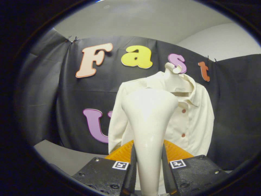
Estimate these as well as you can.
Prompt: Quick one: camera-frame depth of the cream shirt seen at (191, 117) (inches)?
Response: 9.5 inches

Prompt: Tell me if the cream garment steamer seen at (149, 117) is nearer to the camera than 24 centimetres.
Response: Yes

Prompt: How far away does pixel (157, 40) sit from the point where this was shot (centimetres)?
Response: 64.6 centimetres

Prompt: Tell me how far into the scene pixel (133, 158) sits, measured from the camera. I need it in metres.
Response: 0.081 metres

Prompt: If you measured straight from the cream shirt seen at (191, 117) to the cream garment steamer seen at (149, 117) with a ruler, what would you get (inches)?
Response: 8.8 inches

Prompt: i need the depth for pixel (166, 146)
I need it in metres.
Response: 0.099 metres

